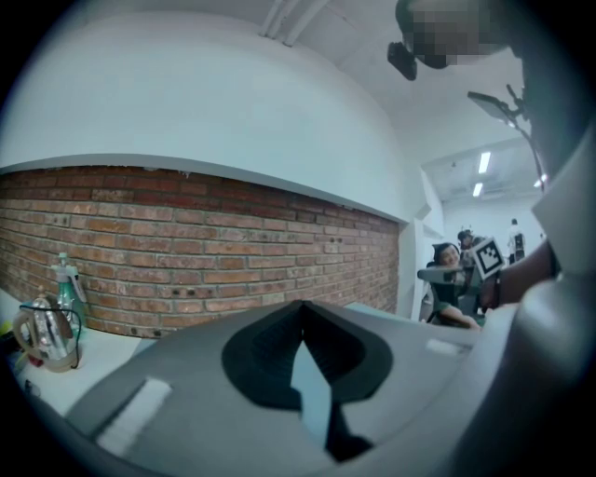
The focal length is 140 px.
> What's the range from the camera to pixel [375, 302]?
Approximately 113.0 cm.
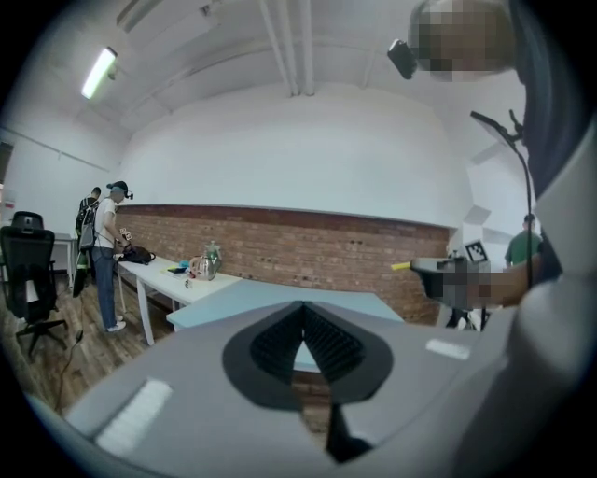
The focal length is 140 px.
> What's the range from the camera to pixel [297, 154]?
Approximately 114.0 cm.
